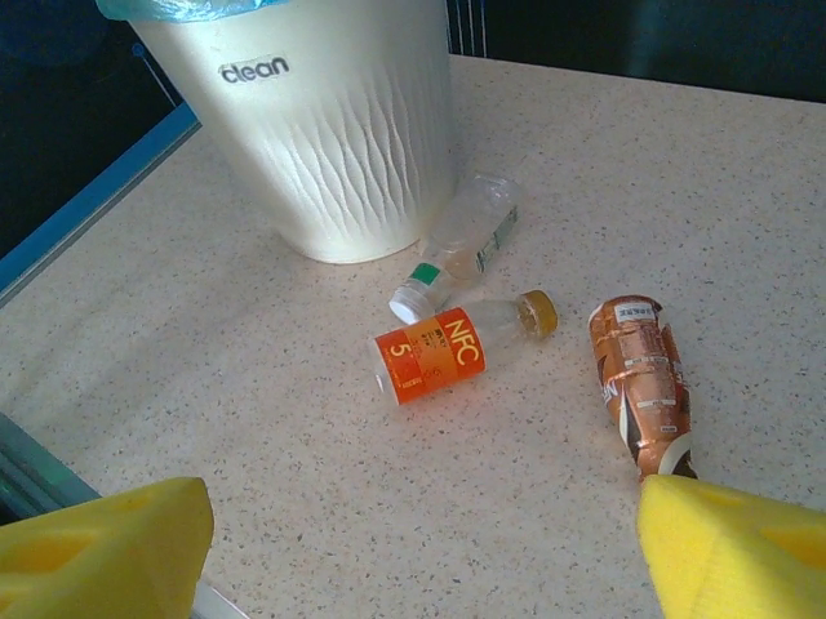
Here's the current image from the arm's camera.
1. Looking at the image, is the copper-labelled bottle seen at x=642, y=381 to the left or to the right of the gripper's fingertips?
right
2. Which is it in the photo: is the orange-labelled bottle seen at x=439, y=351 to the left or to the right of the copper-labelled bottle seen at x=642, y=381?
left
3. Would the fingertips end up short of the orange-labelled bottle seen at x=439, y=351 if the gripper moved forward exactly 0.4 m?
No
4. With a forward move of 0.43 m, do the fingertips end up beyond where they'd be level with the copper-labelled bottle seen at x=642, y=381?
Yes
